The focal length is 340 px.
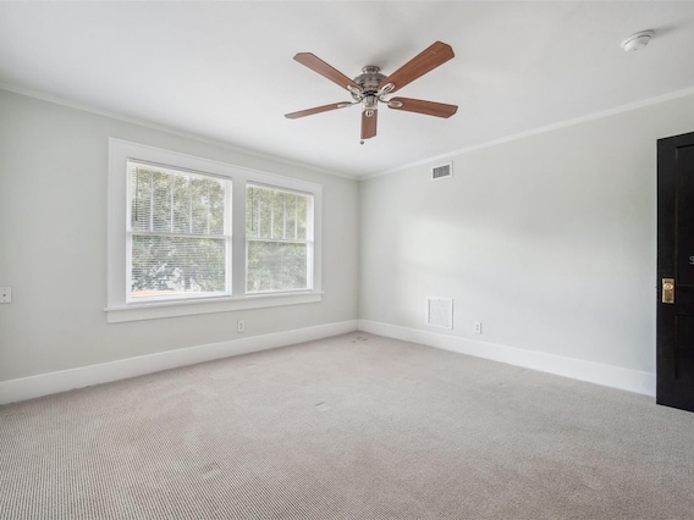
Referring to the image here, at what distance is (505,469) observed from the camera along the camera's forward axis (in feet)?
6.36

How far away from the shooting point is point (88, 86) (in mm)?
2779

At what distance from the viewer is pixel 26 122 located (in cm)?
286

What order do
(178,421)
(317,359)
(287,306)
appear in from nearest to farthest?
(178,421) → (317,359) → (287,306)

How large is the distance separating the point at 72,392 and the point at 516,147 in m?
5.04

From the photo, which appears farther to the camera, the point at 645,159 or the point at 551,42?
the point at 645,159

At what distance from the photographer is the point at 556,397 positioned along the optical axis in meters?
2.97

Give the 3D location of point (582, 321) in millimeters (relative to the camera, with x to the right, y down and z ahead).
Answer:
(2335, 611, 3414)

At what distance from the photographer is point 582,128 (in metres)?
3.40

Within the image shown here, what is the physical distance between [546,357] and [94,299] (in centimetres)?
456

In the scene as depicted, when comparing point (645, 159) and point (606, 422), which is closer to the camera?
point (606, 422)

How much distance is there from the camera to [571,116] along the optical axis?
3.37m

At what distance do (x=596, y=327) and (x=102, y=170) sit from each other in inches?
196

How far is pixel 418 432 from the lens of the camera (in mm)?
2346

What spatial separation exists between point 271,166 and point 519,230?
10.4ft

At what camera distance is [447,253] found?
454cm

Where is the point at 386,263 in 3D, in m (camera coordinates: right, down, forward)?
(0.62, 0.05, 5.31)

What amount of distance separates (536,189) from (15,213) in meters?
4.91

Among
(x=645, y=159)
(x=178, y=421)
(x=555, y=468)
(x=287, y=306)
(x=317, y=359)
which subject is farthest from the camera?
(x=287, y=306)

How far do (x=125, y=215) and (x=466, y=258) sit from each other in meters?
3.85

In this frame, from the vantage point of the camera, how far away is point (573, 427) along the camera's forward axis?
7.98ft

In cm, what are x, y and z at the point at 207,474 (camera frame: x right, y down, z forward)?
(-77, 117, 187)

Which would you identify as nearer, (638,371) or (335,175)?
(638,371)
